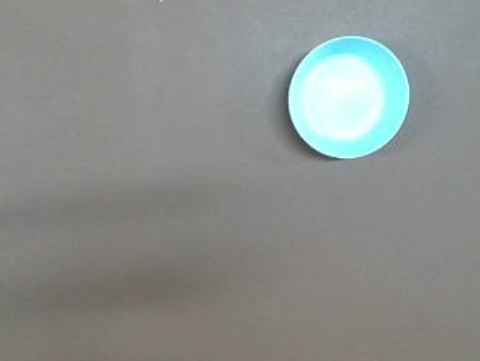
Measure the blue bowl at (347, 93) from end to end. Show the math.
Real span ~ 12.4 cm
Opposite edges: (348, 36), (348, 157)
Span in pixels = 157 - 36 = 121 px
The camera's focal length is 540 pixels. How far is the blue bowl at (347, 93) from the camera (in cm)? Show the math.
Distance from the camera = focal length * real span / span in pixels = 540 * 12.4 / 121 = 55.3 cm
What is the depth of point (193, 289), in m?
0.630
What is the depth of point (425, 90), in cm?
57.2
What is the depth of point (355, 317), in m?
0.626
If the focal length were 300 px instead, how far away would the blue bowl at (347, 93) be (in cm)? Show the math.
Distance from the camera = focal length * real span / span in pixels = 300 * 12.4 / 121 = 30.7 cm
